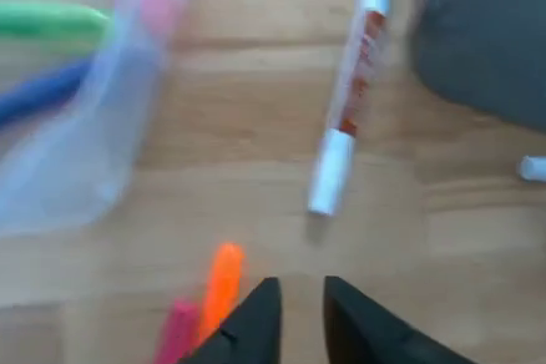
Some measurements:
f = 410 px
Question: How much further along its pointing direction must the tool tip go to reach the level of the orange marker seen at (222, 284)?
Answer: Something like 3.4 centimeters.

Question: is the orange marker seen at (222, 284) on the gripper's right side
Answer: no

